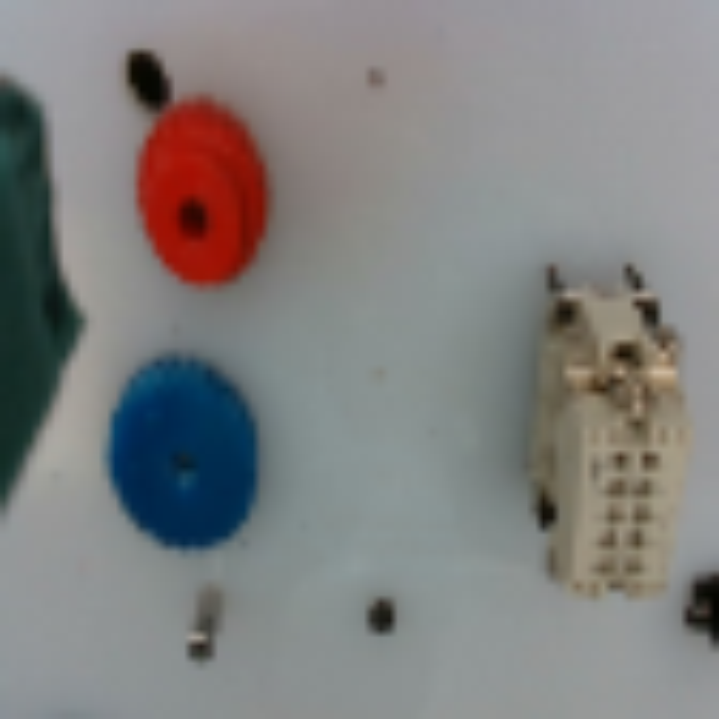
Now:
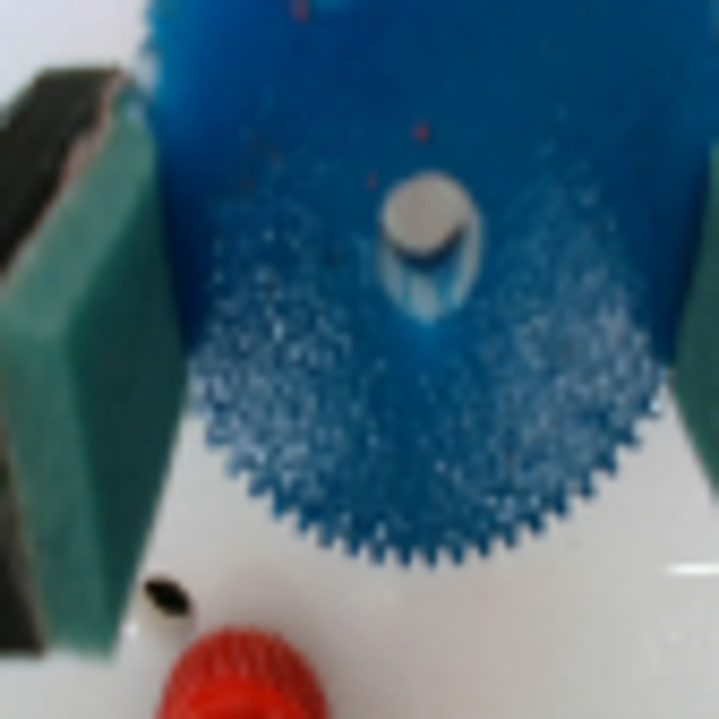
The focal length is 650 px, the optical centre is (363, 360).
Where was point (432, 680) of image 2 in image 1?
out of view
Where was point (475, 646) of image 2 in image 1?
out of view
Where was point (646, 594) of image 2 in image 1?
out of view
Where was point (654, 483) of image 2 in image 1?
out of view
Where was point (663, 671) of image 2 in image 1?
out of view
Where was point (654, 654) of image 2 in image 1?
out of view
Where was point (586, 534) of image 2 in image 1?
out of view
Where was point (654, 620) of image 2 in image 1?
out of view
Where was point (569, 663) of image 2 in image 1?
out of view
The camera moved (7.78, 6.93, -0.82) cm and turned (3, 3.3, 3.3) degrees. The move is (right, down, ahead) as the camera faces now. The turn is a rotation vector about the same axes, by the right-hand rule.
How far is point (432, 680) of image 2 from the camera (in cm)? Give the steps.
In image 1: out of view, so can't triangulate
Depth: about 37.2 cm
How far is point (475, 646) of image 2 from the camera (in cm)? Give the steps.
In image 1: out of view, so can't triangulate
Depth: about 36.7 cm
